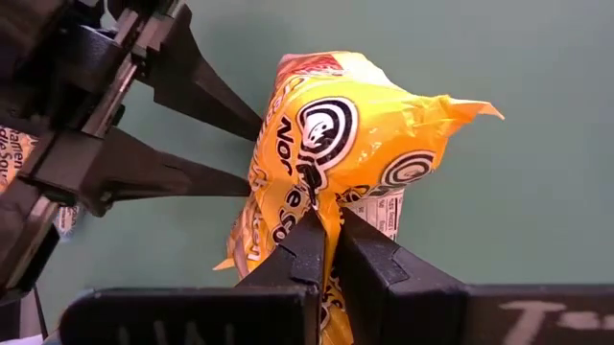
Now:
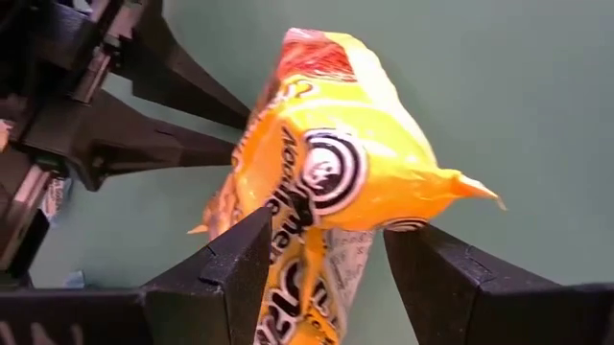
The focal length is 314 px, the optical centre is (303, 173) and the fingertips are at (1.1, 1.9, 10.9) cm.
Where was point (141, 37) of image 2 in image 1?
[168, 50]
